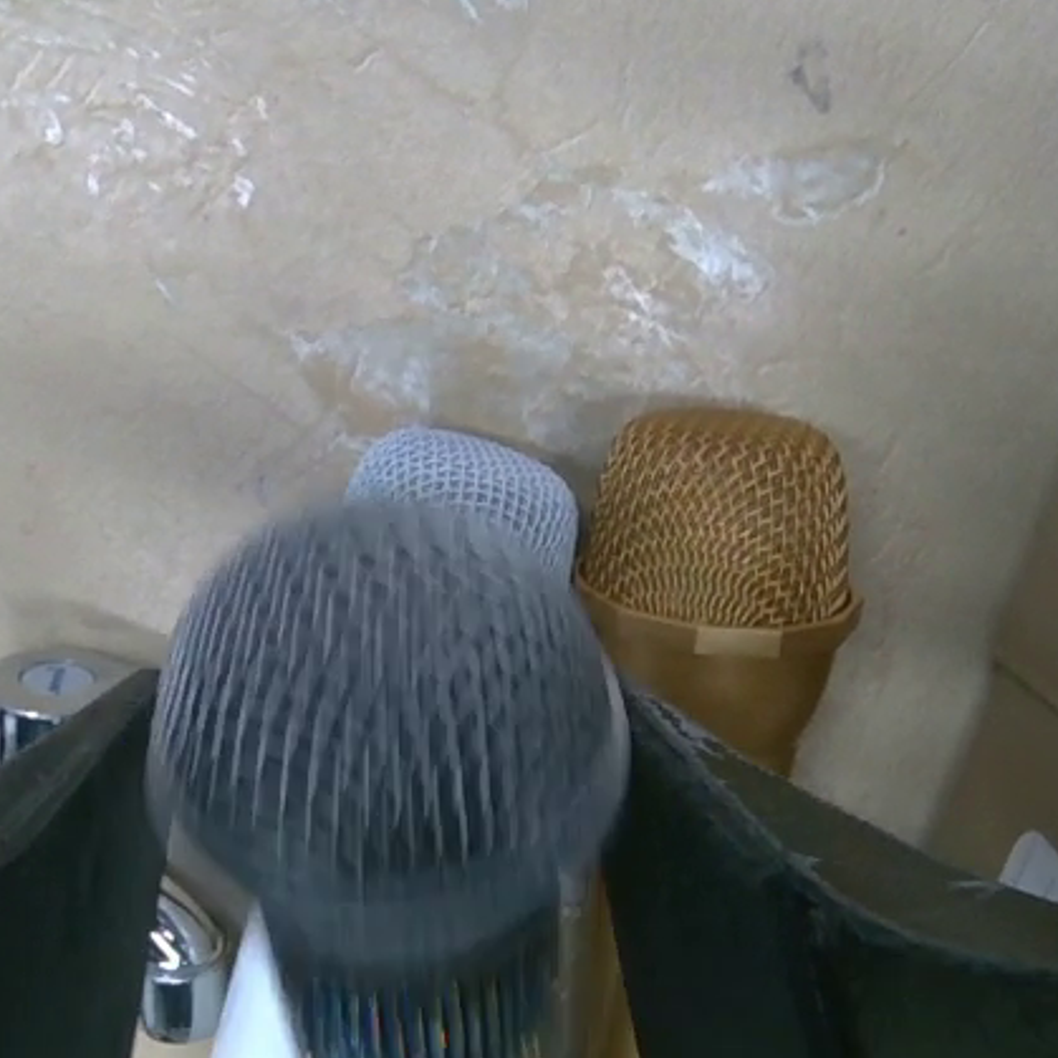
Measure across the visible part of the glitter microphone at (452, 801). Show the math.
Physical size ≈ 4.6 cm
Edges: (157, 801), (622, 801)
Apparent size = 622 - 157 = 465 px
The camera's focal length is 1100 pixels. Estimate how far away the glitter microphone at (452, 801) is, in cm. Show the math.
Distance from the camera = focal length × physical size / apparent size = 1100 × 4.6 / 465 = 10.9 cm
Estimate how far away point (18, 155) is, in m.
0.22
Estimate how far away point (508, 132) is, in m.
0.21
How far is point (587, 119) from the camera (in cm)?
20.5
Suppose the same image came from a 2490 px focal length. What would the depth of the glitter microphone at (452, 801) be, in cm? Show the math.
Distance from the camera = focal length × physical size / apparent size = 2490 × 4.6 / 465 = 24.6 cm
